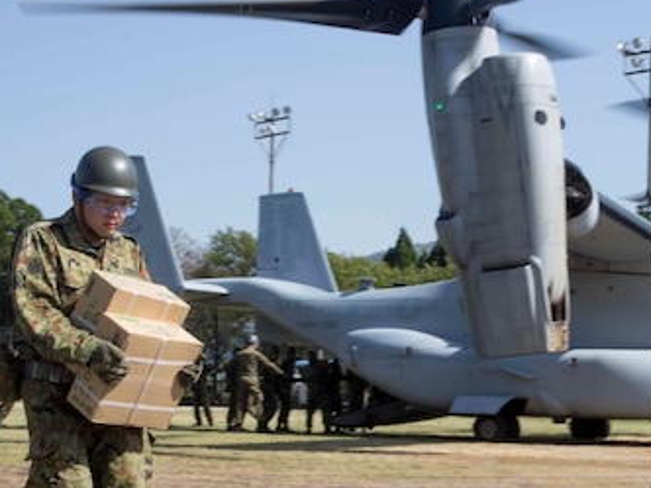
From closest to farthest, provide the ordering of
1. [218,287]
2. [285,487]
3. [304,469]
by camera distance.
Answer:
[285,487], [304,469], [218,287]

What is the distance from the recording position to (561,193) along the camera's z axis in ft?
56.3

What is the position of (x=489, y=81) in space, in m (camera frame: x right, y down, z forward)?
(2.10, -2.09, 16.73)

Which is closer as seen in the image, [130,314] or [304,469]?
[130,314]

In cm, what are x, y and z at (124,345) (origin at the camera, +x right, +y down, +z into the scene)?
(-75, 38, 498)

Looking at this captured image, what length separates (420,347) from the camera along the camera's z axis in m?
21.3

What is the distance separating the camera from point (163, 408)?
16.6ft

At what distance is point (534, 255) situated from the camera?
16.9m

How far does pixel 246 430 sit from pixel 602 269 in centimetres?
749

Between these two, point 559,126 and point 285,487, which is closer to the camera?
point 285,487

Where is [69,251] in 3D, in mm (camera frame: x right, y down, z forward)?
(-1017, 35, 5362)

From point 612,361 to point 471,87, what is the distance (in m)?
5.03

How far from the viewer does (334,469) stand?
1364 cm

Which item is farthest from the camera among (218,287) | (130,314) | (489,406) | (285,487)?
(218,287)

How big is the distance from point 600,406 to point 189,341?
15.1 meters

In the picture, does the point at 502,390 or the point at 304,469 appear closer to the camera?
the point at 304,469

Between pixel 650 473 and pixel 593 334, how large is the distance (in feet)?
23.1

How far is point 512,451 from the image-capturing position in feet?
56.7

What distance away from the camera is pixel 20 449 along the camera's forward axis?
16.7 meters

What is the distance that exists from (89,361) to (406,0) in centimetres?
1384

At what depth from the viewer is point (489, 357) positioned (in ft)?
58.6

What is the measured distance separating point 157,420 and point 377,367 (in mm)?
16902

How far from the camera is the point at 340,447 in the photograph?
1799 cm
